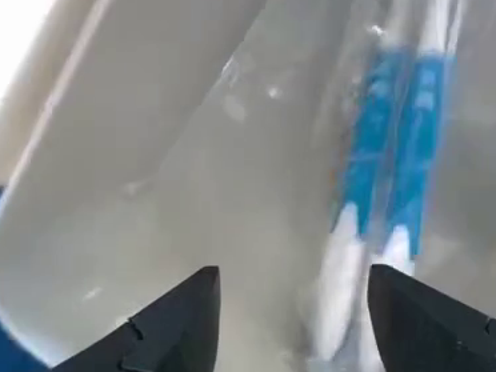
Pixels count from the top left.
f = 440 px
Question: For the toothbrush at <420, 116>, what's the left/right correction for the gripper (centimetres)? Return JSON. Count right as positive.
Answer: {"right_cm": 3.7}

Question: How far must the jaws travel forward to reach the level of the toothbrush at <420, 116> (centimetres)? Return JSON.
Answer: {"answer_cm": 3.7}

